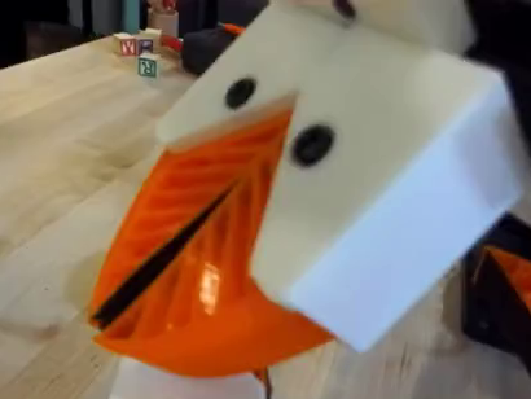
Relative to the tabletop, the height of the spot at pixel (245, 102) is 24cm.
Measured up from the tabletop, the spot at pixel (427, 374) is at 0cm.
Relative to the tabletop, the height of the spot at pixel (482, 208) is 24cm.
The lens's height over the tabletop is 28cm.
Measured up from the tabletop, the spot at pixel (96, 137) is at 0cm.
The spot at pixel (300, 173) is 24cm above the tabletop.
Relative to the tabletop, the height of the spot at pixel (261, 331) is 21cm.
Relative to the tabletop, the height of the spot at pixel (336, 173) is 24cm.
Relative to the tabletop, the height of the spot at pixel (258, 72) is 24cm.
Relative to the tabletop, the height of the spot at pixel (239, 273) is 22cm.
